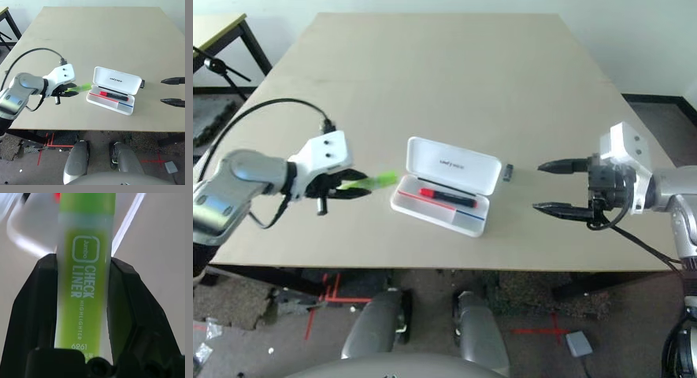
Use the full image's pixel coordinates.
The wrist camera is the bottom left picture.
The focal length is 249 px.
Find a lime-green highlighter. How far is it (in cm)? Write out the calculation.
Pixel: (85, 235)
Opposite edges: (58, 247), (110, 250)
Span in the image = sqrt((110 - 58)**2 + (250 - 247)**2) = 52 px
True span ~ 2.3 cm
Distance from the camera = focal length * true span / span in the image = 249 * 2.3 / 52 = 11.0 cm
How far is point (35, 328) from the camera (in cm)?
7.4
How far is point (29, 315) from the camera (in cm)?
8.0
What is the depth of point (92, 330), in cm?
11.3
